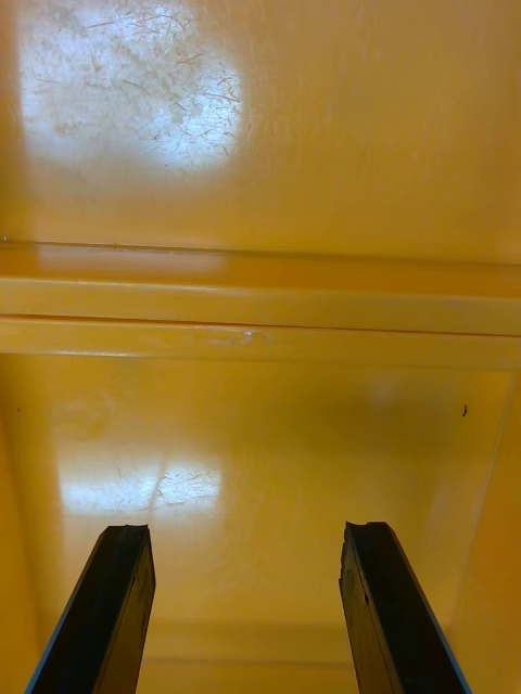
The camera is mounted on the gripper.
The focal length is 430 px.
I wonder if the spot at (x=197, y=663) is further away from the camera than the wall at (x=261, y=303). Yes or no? yes
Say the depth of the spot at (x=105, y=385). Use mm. 246 mm
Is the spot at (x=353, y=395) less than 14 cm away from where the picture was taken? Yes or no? no
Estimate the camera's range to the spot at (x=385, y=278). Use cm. 18.9 cm
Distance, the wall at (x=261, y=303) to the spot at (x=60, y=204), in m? 0.125 m
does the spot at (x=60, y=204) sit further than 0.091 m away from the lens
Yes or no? yes
